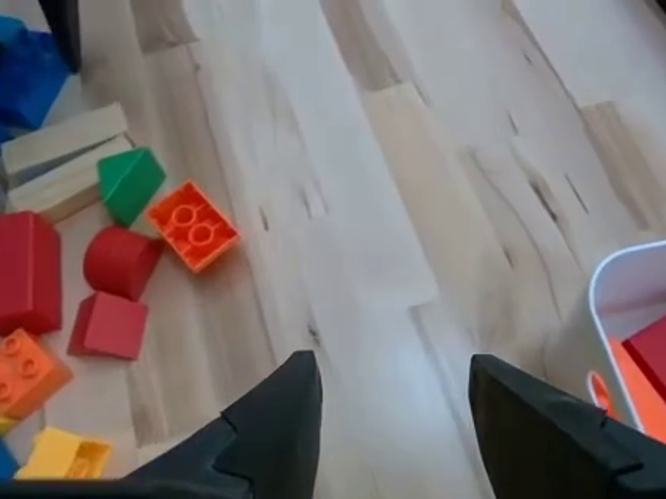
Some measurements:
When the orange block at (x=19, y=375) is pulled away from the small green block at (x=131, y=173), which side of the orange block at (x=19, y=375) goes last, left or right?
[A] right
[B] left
[A] right
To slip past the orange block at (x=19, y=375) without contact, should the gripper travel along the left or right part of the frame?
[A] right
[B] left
[A] right
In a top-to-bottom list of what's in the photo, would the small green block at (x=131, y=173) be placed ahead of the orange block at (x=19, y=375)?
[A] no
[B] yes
[B] yes
